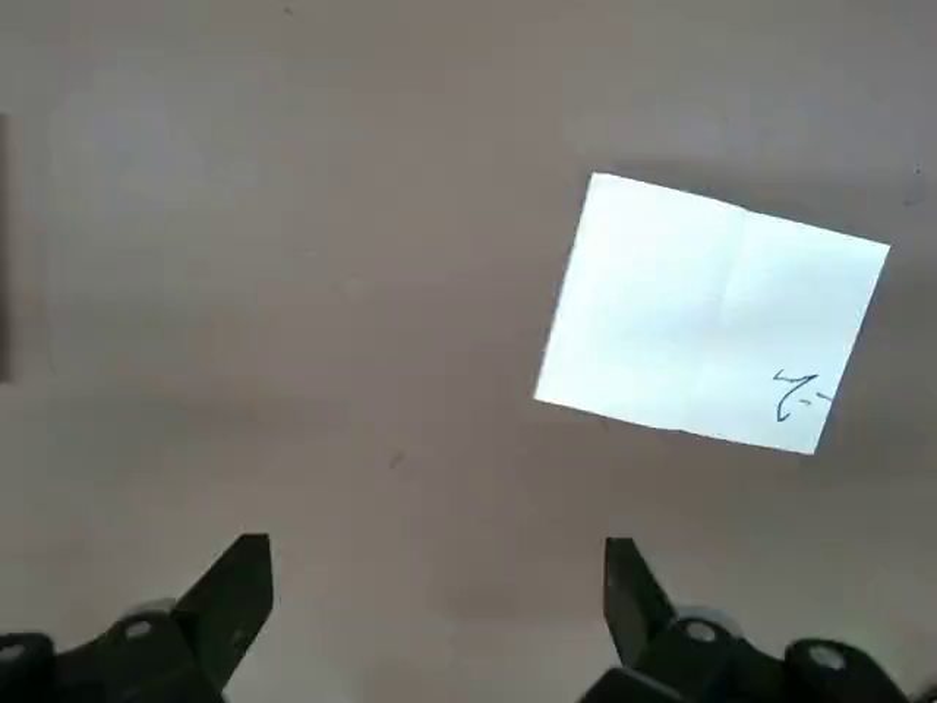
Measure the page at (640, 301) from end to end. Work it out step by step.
Actual size ~ 21.2 cm
Opposite edges: (610, 417), (670, 189)
Apparent size = sqrt((670 - 610)**2 + (417 - 189)**2) = 236 px
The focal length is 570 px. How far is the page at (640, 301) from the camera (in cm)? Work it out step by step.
Distance from the camera = focal length * actual size / apparent size = 570 * 21.2 / 236 = 51.2 cm
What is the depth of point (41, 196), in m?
0.479
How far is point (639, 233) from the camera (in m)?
0.500
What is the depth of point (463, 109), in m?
0.476
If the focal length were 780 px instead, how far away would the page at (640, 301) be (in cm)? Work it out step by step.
Distance from the camera = focal length * actual size / apparent size = 780 * 21.2 / 236 = 70.1 cm
